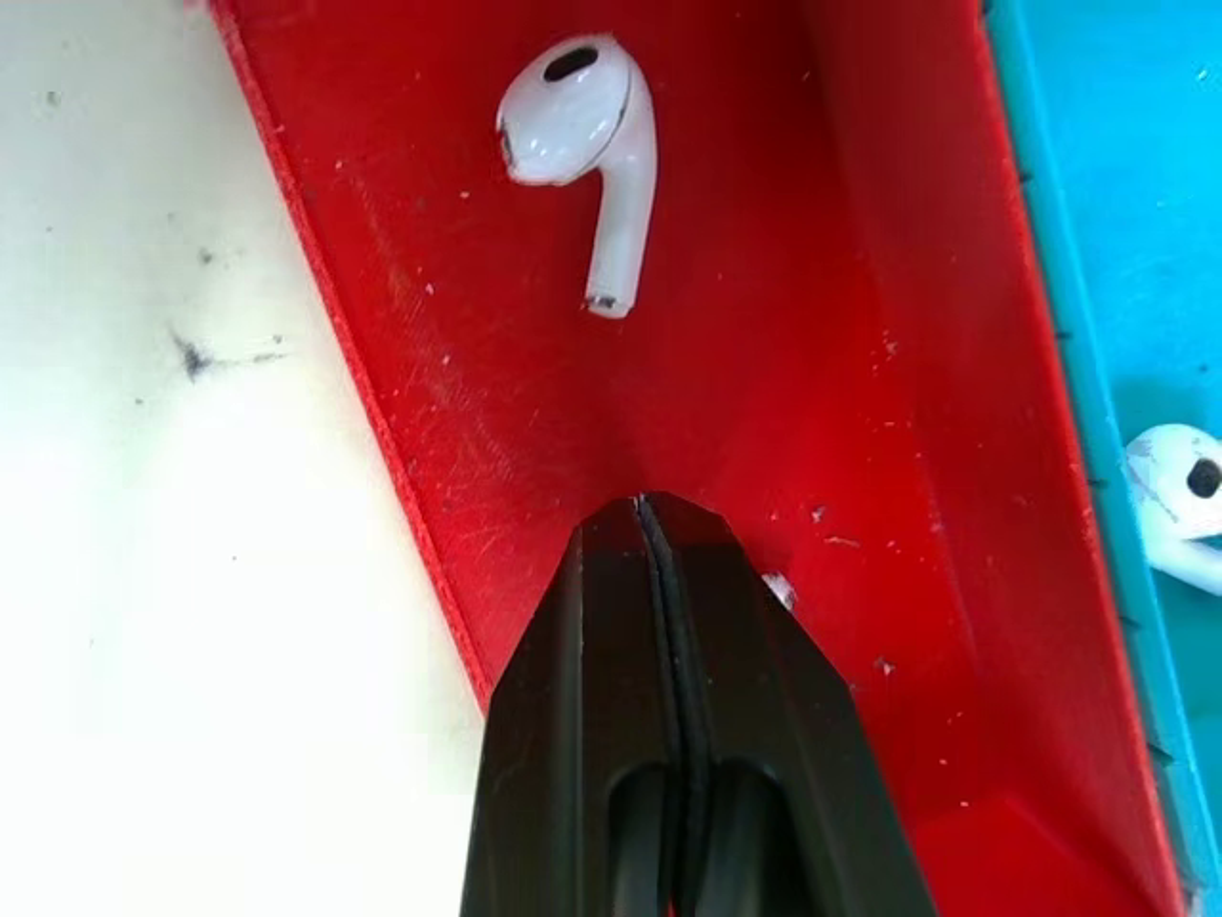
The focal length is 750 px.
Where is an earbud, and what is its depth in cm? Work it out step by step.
Position in the image: (575, 115)
Endpoints: (538, 58), (644, 242)
Size in pixels = sqrt((644 - 538)**2 + (242 - 58)**2) = 212 px
True size ~ 2.7 cm
Depth = focal length * true size / size in pixels = 750 * 2.7 / 212 = 9.6 cm
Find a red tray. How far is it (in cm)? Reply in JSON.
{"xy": [829, 371], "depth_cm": 11.4}
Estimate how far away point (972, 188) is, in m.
0.08
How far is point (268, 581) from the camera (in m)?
0.12
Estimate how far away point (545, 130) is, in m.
0.09
